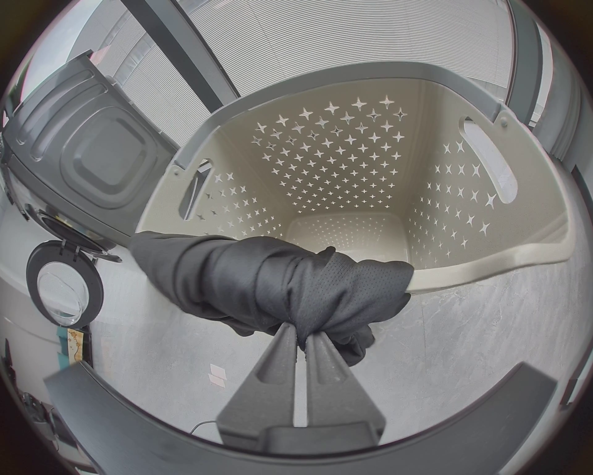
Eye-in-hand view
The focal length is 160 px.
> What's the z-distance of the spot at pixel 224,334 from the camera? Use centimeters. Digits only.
42.5
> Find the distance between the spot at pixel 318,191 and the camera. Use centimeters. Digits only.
37.4
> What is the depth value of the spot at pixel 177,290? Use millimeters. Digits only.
97
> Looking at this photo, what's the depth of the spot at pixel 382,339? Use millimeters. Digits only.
294
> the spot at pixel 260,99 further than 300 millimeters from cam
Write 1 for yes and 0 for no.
0
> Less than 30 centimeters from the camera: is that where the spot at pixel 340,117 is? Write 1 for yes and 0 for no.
1
